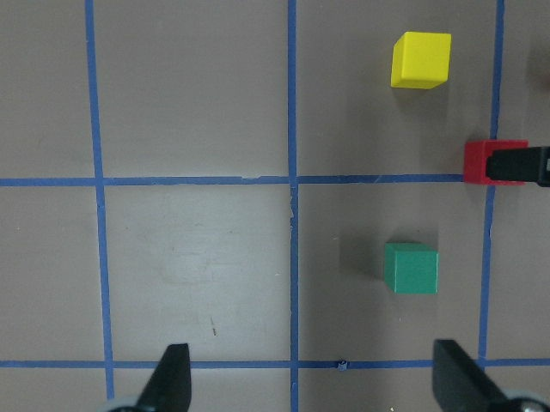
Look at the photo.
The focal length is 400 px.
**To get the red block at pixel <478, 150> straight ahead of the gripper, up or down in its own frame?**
up

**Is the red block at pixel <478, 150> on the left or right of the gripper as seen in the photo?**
right

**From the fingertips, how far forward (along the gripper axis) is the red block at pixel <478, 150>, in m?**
0.299

